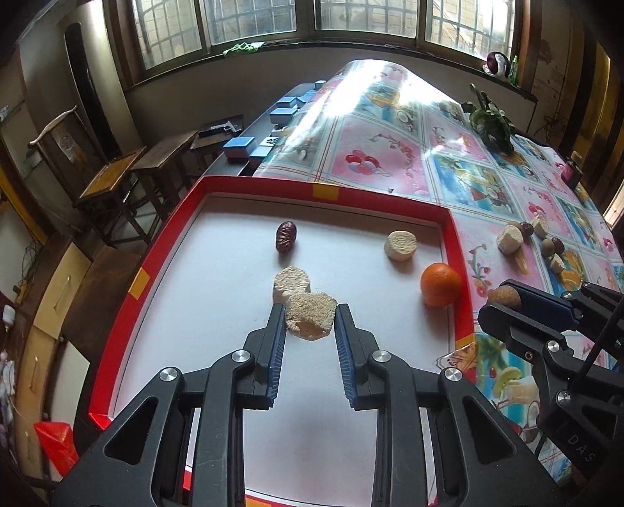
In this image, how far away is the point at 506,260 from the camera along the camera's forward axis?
20.1 cm

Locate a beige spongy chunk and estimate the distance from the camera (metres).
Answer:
[311,316], 0.113 metres

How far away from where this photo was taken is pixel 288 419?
0.423 feet

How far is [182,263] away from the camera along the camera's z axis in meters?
0.20

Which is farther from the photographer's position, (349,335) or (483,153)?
(483,153)

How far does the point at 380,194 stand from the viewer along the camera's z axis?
0.21 meters

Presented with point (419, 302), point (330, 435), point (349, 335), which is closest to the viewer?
point (349, 335)

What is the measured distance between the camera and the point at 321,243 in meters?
0.21

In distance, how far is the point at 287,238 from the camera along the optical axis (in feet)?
0.65

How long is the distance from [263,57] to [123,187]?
1014 mm

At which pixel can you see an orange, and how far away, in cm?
[440,283], 15.6 cm

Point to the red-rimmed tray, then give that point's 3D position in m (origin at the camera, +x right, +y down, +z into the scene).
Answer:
[454,250], at (0.129, -0.004, 0.186)

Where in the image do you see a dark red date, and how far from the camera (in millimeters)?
[285, 236], 197 millimeters

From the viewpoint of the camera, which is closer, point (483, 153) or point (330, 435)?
point (330, 435)

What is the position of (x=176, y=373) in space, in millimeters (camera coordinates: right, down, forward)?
(-44, 40, 64)

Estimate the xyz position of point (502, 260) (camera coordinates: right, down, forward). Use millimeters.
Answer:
(213, 6, 201)

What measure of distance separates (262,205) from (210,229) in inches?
2.32

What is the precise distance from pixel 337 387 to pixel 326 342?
0.03m

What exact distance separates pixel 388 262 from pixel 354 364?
0.452ft

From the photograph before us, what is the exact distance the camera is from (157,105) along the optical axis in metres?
1.16

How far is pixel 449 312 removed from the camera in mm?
170
